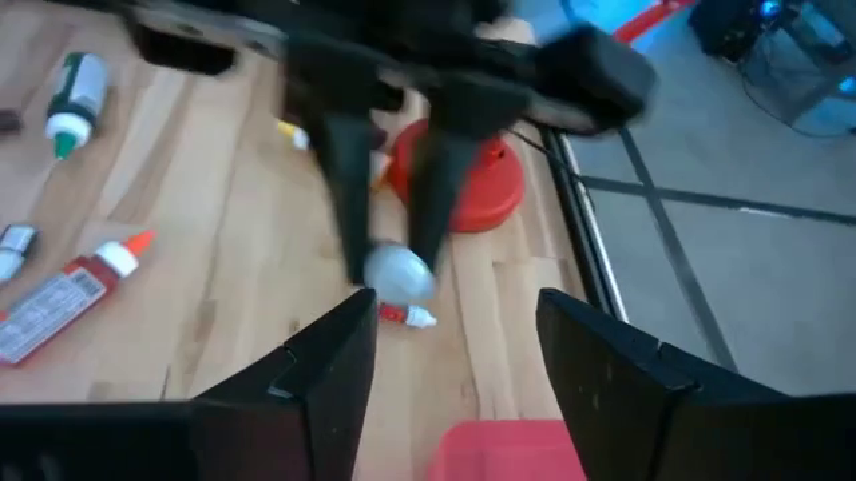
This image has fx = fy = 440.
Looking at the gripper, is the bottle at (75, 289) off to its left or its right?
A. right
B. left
B
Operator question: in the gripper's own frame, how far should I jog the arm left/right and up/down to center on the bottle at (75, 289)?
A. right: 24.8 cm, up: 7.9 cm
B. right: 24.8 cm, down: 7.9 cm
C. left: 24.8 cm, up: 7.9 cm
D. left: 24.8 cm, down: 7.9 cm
D
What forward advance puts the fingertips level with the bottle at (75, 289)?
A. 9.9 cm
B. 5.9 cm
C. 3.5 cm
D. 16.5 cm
D
